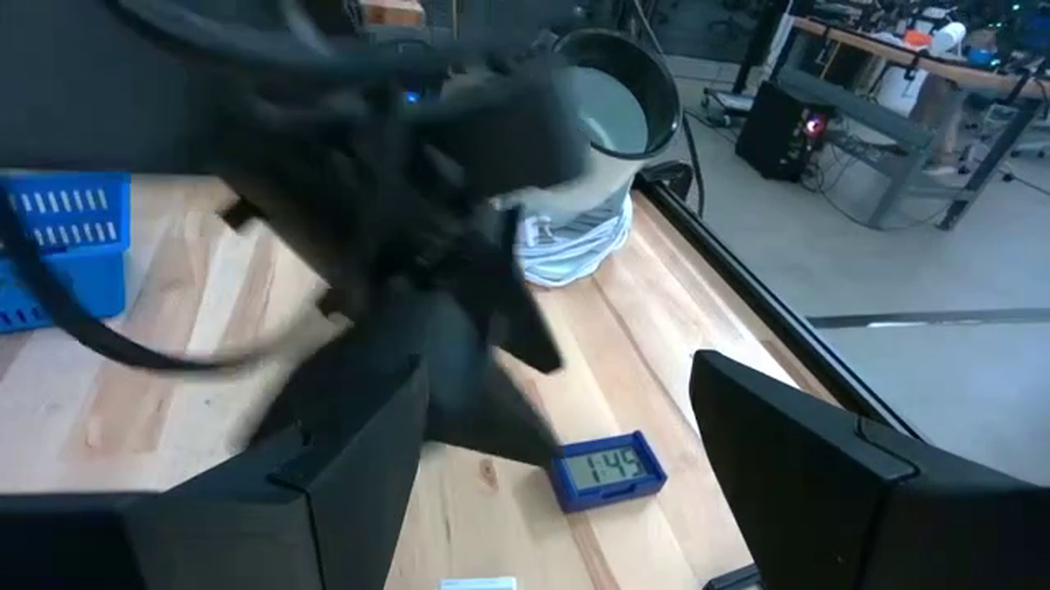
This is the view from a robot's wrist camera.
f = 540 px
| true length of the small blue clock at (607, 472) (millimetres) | 63 |
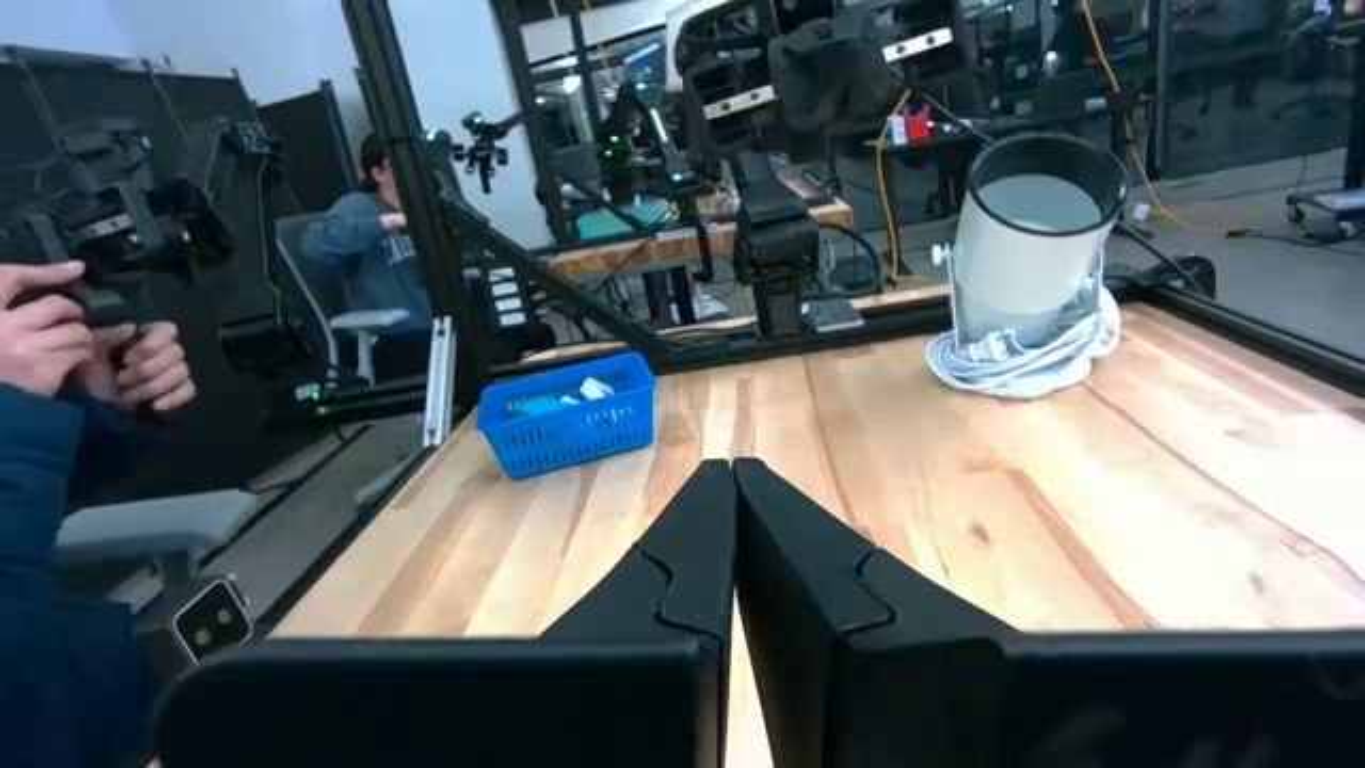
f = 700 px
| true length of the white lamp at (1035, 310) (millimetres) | 206 |
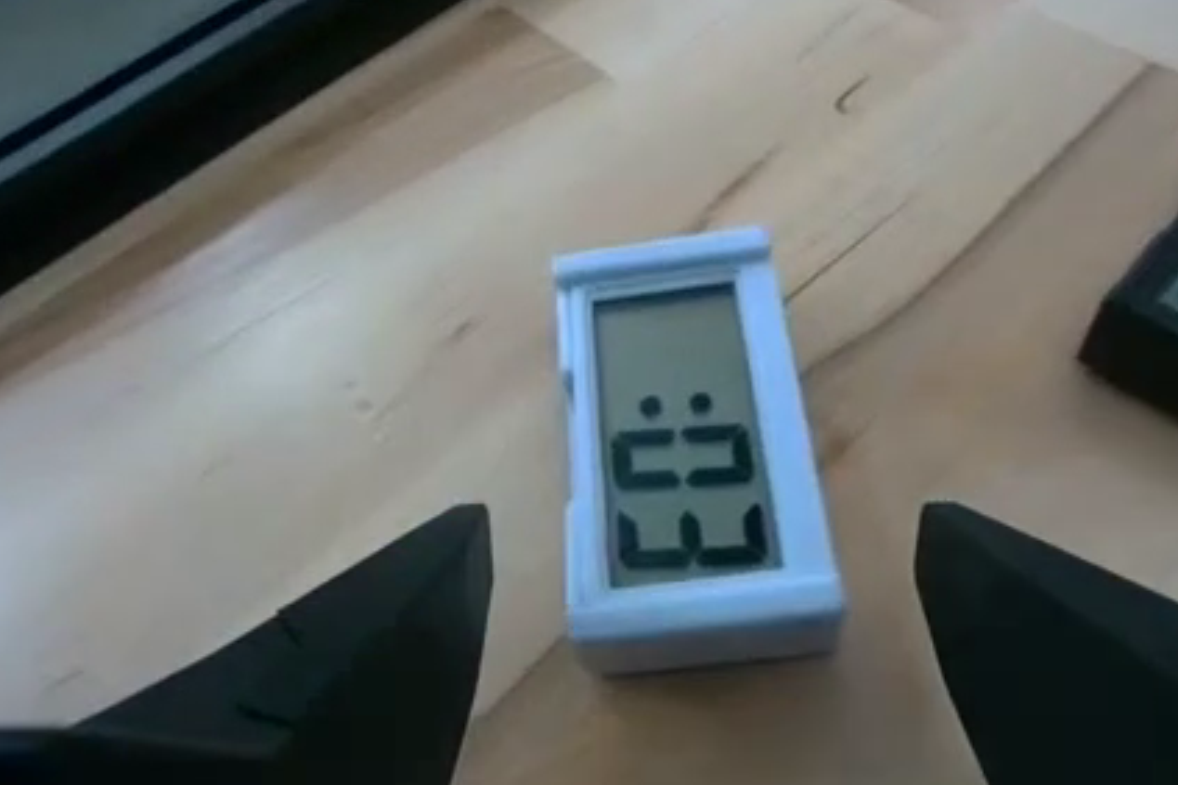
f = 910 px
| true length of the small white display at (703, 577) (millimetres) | 62 |
